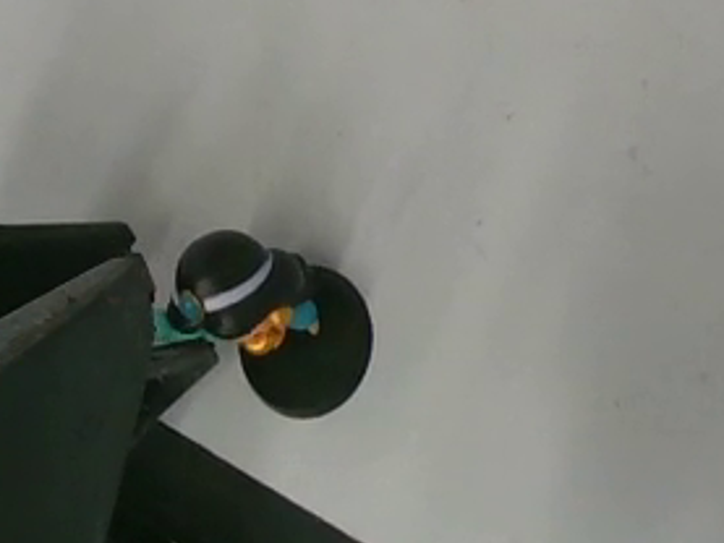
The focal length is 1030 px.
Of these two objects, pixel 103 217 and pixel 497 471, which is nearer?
pixel 497 471

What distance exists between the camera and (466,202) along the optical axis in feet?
1.002

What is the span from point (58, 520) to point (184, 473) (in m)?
0.232

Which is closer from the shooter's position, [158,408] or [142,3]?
[158,408]

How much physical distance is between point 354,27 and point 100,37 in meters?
0.106

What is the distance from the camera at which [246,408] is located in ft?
1.092

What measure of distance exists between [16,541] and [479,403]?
0.654ft

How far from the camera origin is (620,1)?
0.950 feet

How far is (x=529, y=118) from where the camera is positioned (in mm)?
299

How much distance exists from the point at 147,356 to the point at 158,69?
0.767 feet

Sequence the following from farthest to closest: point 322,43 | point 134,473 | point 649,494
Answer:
point 134,473
point 322,43
point 649,494

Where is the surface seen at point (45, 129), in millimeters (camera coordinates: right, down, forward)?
(-117, -54, 387)

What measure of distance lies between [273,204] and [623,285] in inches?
4.66

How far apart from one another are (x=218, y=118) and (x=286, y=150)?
0.100 ft

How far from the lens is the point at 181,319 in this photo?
280 mm

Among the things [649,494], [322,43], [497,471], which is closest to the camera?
[649,494]

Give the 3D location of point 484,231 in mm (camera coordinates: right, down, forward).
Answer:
(37, -12, 302)

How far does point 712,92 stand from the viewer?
0.275 meters

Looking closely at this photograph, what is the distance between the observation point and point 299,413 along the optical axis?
12.63 inches

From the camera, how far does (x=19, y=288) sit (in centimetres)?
31.3

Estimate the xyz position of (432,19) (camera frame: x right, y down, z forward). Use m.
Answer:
(0.022, -0.080, 0.318)

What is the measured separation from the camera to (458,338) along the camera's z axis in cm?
30.2
